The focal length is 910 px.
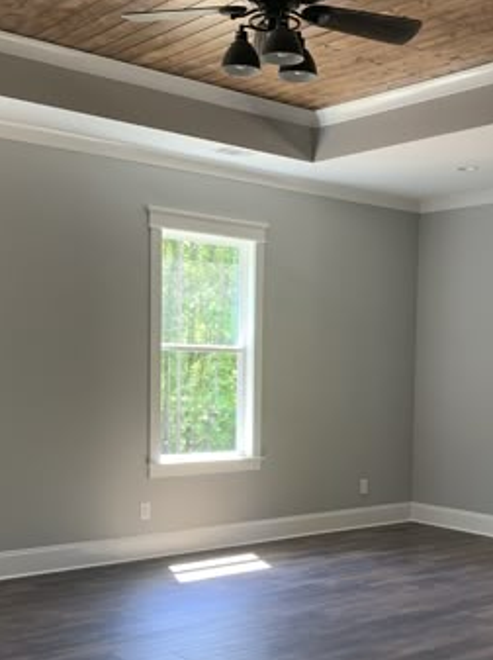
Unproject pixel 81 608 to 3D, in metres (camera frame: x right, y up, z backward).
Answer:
(-0.90, -1.51, -4.91)

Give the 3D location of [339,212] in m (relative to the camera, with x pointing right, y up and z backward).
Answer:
(0.74, 0.93, -7.36)

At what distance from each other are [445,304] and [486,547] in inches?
82.7

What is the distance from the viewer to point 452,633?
14.6 ft

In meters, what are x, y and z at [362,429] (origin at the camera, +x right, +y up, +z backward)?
(0.97, -0.83, -7.50)

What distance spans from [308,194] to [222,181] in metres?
0.83

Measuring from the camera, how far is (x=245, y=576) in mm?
5668

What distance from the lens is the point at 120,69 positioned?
211 inches

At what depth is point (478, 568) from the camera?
19.5ft

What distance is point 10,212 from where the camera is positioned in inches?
224

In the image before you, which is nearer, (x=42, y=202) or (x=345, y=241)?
(x=42, y=202)

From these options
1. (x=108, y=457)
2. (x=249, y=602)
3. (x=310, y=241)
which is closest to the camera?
(x=249, y=602)

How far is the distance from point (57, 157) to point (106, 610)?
2.78m

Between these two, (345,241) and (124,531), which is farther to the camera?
(345,241)

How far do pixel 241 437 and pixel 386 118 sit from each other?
252 cm

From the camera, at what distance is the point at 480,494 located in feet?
23.8

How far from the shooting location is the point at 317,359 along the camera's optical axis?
23.7 feet

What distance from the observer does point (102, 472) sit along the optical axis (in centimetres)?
601

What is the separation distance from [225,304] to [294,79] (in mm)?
3085

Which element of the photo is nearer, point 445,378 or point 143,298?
point 143,298

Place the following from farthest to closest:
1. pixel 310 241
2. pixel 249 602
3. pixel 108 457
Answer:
1. pixel 310 241
2. pixel 108 457
3. pixel 249 602

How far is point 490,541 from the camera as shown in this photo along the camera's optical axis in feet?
22.6

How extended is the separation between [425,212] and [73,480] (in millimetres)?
3825
